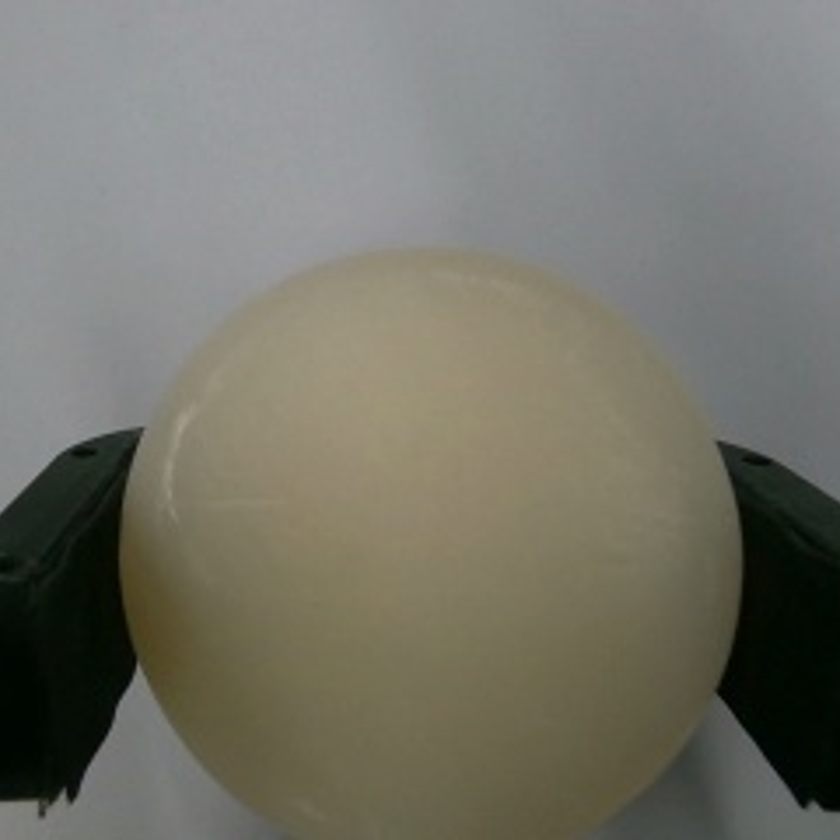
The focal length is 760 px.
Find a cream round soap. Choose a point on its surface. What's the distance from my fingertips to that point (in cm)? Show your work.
Where the fingertips would meet: pixel (391, 463), depth ≈ 11.2 cm
Cream round soap: pixel (432, 530), depth ≈ 7.2 cm
Forward = object depth - fingertip depth = 7.2 - 11.2 = -4.0 cm
Right of the fingertips ≈ 0.1 cm
Down from the fingertips ≈ 0.4 cm
Total distance = √(forward² + right² + down²) = √((-4.0)² + 0.1² + 0.4²) = 4.0 cm
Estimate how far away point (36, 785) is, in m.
0.068
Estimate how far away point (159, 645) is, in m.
0.076
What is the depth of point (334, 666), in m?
0.072
